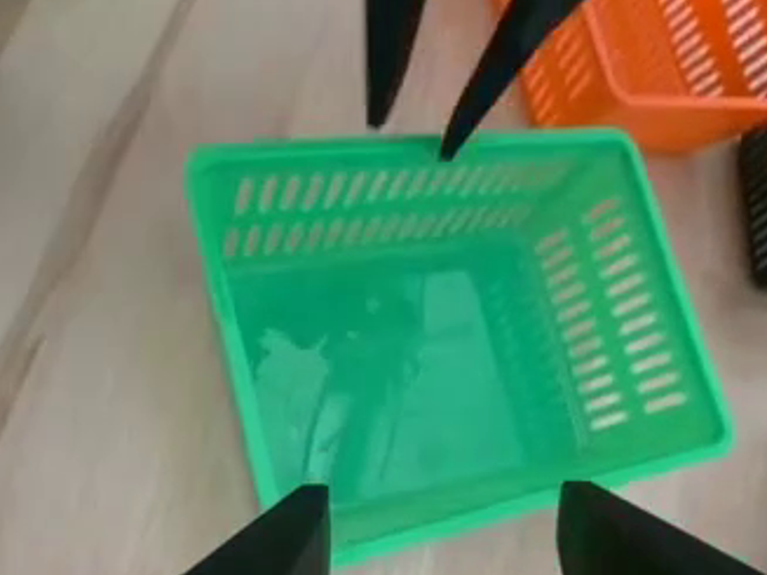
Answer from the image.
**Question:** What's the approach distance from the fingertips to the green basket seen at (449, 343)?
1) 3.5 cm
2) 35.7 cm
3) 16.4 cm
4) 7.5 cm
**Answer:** 3

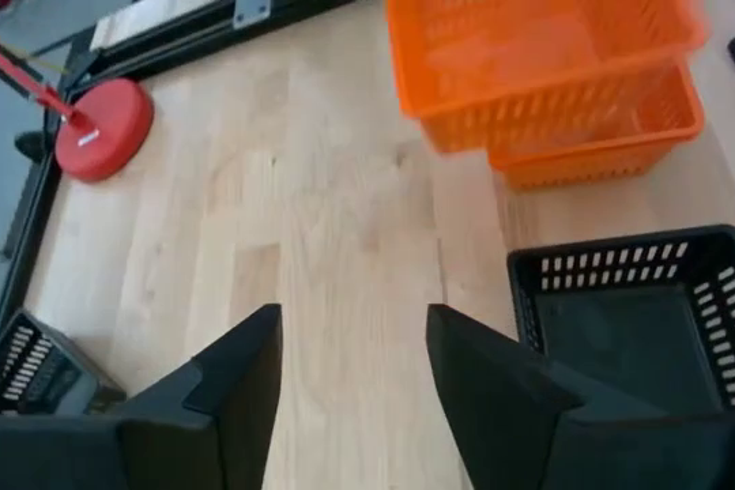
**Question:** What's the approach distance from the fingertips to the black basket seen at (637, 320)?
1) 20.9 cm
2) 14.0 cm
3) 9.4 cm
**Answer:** 2

